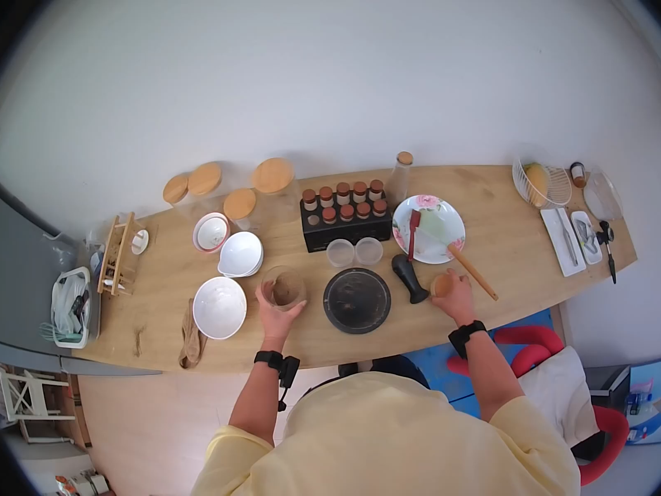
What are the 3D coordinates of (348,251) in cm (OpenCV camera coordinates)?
(4.3, 0.9, 62.0)

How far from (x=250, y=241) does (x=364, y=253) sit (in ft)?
0.92

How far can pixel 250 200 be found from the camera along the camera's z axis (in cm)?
56.7

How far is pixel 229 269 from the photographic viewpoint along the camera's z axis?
58.6 centimetres

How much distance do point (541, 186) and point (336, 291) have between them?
0.79m

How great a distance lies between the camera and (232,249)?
0.60 metres

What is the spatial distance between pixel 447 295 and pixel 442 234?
167 millimetres

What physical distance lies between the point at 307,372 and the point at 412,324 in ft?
2.77

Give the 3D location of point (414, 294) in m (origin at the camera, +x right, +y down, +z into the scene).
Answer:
(0.195, 0.106, 0.558)

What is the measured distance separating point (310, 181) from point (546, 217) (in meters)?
0.83

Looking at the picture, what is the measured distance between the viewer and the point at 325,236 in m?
0.59

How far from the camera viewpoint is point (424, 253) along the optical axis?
0.61 meters

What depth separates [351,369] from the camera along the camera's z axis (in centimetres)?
126.7

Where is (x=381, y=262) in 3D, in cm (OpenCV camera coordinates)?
(12.3, 3.5, 60.5)

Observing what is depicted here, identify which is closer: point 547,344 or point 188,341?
point 188,341

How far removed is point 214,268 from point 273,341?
0.30m

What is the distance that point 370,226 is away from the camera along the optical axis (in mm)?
584

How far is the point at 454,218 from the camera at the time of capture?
0.62 meters

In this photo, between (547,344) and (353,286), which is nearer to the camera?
(353,286)

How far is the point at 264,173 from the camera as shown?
1.820 ft
